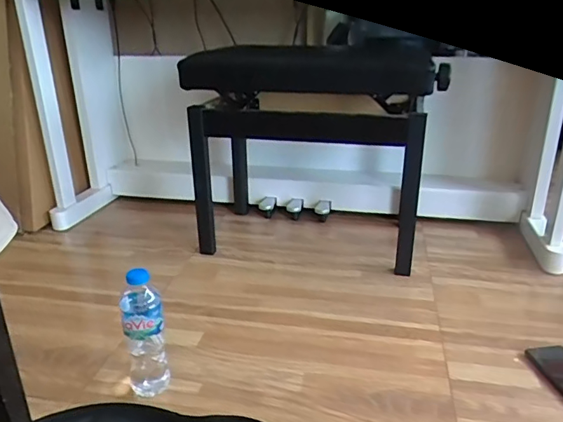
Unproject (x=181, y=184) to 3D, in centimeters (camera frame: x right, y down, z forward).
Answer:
(-30.0, -7.9, 142.8)

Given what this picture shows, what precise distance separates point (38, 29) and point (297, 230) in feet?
2.893

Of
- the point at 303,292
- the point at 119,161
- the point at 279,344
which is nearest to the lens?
the point at 279,344

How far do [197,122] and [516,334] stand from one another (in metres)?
0.823

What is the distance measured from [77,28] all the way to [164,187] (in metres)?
0.533

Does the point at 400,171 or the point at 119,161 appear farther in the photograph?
the point at 119,161

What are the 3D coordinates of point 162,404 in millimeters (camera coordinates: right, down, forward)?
(-191, 313, 769)

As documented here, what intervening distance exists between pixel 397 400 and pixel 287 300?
0.342 metres

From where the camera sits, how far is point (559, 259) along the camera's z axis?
3.606 feet

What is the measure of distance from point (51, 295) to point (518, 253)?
3.709 ft

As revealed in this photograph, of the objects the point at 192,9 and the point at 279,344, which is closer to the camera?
the point at 279,344

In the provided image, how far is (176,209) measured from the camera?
1.470 metres

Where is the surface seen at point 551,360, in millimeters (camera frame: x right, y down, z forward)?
(461, 256, 813)

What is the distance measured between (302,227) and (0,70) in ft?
3.046

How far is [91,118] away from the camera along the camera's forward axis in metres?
1.535

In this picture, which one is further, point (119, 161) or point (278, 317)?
point (119, 161)

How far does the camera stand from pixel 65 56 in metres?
1.442

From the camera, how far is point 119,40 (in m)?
1.586

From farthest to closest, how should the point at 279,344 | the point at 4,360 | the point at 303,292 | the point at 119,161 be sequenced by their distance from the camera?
the point at 119,161 → the point at 303,292 → the point at 279,344 → the point at 4,360

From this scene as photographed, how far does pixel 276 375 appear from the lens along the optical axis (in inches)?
32.36

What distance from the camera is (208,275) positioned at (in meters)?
1.162

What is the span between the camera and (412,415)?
73.3 centimetres

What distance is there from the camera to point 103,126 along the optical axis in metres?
1.575
